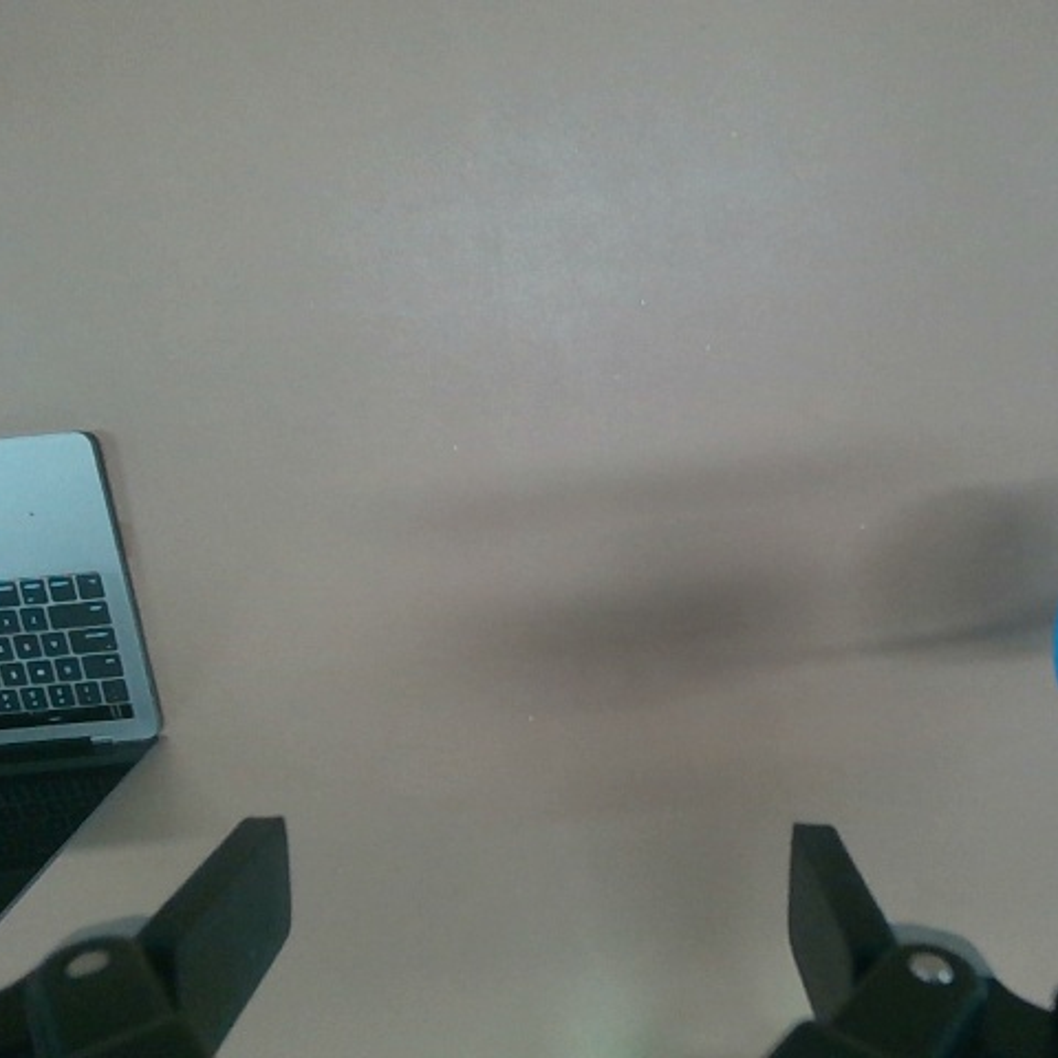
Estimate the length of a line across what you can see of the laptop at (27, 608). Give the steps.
Actual size ≈ 26.6 cm
Endpoints: (27, 437), (27, 884)
Size in the image = 884 - 437 = 447 px
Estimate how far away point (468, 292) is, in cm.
51.8
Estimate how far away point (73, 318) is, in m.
0.523
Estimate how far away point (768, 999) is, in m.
0.631
